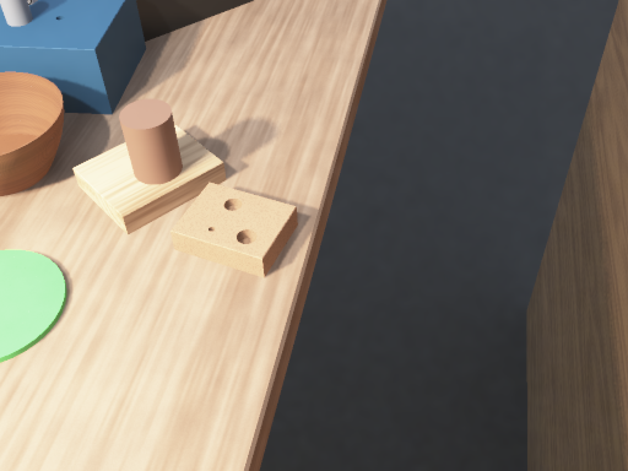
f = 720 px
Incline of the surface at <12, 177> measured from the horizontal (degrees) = 65
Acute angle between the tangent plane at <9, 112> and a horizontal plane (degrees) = 63
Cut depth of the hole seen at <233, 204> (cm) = 0.6
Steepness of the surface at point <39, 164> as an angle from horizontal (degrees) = 63
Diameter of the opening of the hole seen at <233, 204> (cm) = 1.2
